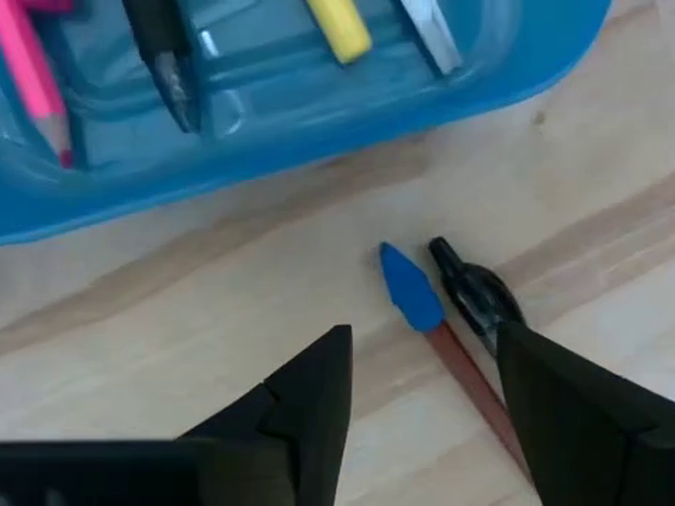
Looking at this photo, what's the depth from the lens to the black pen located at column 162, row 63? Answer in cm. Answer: About 10.7 centimetres.
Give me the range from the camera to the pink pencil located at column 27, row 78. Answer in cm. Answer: About 10.7 centimetres.
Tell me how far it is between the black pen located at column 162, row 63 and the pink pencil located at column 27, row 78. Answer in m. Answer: About 0.029 metres.
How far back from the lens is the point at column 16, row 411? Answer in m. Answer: About 0.136 metres.
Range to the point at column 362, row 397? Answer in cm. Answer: About 13.6 centimetres.
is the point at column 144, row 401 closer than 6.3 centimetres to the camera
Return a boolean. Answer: False
